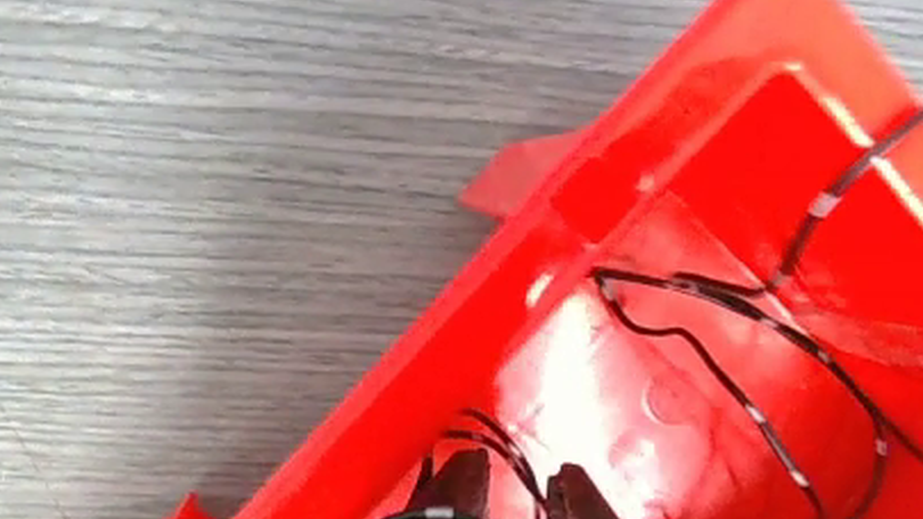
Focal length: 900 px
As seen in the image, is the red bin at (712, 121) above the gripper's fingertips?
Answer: Yes.
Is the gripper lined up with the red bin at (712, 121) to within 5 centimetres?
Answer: No.
